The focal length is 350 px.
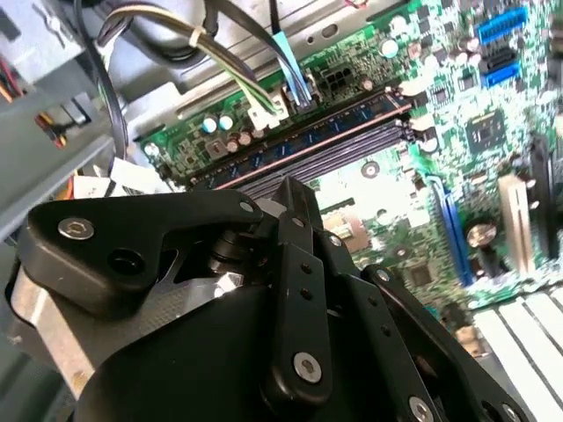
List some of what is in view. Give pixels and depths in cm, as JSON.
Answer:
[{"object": "ram", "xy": [308, 141], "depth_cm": 18.3}]

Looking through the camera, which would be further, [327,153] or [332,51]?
[327,153]

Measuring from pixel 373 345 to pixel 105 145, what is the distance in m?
0.166

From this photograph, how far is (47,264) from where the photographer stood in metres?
0.063

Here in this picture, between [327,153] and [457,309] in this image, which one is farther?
[457,309]

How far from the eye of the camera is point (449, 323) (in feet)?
0.925

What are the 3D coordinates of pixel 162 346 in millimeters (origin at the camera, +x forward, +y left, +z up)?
(61, 21, -24)

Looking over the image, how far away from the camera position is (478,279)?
266 millimetres

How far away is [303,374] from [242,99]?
0.170 metres

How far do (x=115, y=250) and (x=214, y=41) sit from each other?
10.0 cm

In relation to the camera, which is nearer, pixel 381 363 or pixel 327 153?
pixel 381 363

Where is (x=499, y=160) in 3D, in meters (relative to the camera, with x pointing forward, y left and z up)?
(0.222, -0.141, 0.032)

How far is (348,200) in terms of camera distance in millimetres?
236

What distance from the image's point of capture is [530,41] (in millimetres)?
186

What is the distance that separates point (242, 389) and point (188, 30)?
0.418 feet

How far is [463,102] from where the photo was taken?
202mm

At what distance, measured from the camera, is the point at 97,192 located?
20.0cm

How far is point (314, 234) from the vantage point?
127 mm
